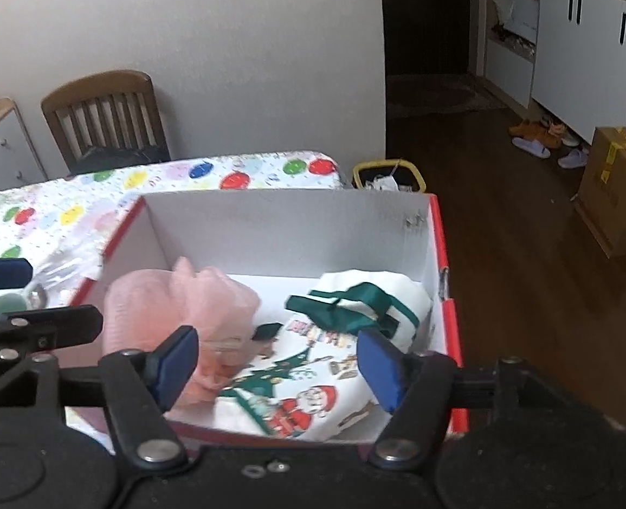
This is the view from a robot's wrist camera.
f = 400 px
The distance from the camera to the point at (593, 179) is 1.37 m.
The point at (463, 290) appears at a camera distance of 1.31 m.
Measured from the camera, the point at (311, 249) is 0.38 m away.
